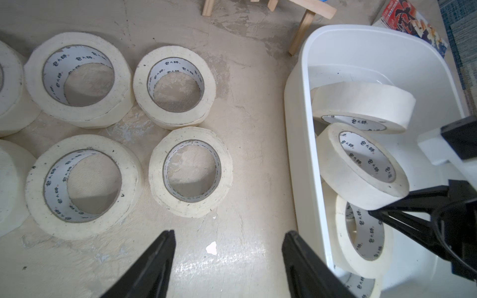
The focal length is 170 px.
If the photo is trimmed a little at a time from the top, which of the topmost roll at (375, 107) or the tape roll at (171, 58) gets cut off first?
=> The tape roll.
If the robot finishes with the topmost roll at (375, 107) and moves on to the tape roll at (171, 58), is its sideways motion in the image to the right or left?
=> Left.
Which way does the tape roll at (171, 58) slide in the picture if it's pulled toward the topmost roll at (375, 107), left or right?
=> Right.
